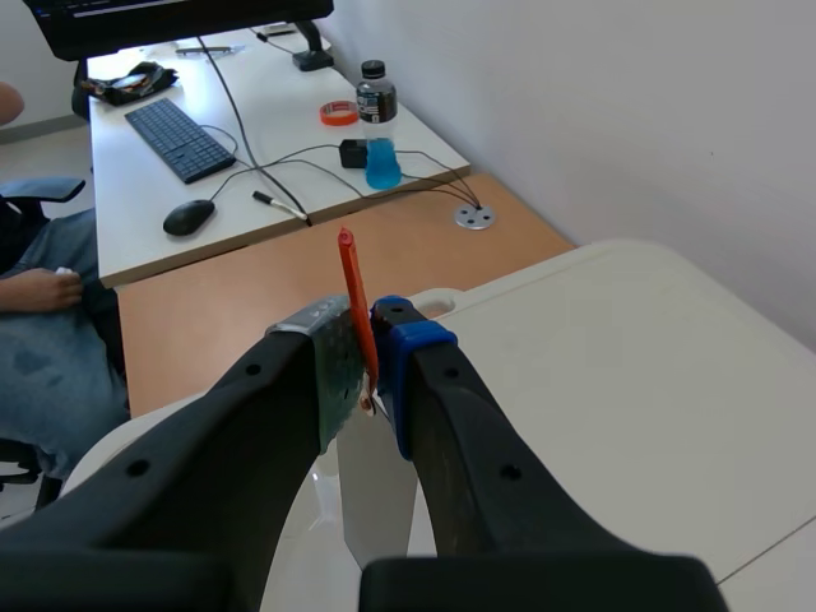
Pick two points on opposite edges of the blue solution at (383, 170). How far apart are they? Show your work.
True size: about 9.0 cm
Endpoints: (383, 139), (383, 189)
Apparent size = 189 - 139 = 50 px
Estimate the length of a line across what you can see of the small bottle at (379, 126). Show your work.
True size: about 22.6 cm
Endpoints: (374, 60), (385, 188)
Apparent size = sqrt((385 - 374)^2 + (188 - 60)^2) = 128 px
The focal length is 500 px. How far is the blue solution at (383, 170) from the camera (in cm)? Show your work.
Depth = focal length * true size / apparent size = 500 * 9.0 / 50 = 90.0 cm
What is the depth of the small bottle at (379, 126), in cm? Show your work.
Depth = focal length * true size / apparent size = 500 * 22.6 / 128 = 88.3 cm
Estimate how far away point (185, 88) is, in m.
1.30
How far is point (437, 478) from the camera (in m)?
0.08
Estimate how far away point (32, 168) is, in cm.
231.8
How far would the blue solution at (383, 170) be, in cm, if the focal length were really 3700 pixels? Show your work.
Depth = focal length * true size / apparent size = 3700 * 9.0 / 50 = 666.0 cm
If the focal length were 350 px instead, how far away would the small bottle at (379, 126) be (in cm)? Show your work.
Depth = focal length * true size / apparent size = 350 * 22.6 / 128 = 61.8 cm
